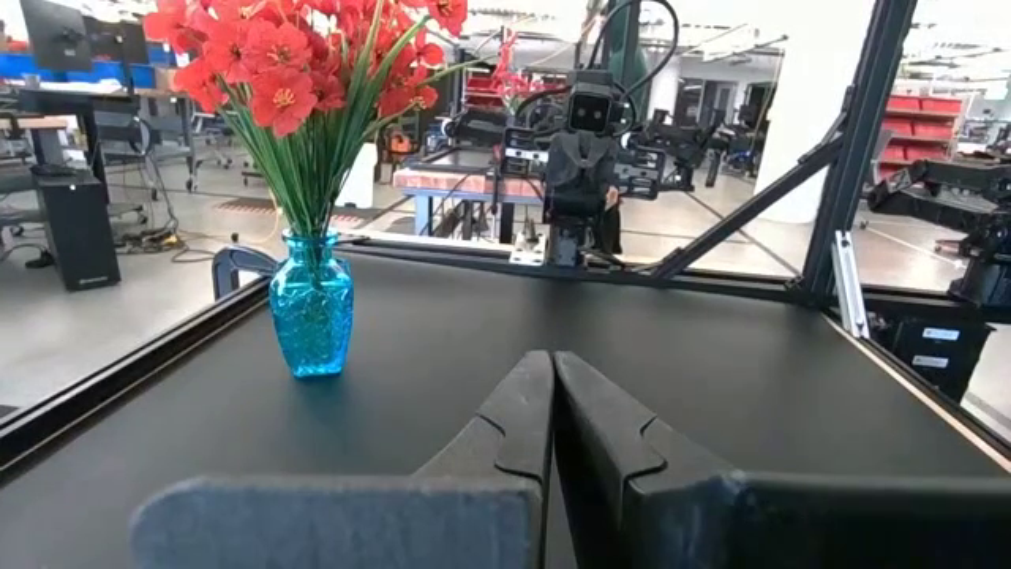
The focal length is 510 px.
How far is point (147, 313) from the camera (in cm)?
261.2
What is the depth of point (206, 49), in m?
0.302
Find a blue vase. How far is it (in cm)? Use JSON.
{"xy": [310, 283], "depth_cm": 43.2}
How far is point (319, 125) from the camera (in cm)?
37.4
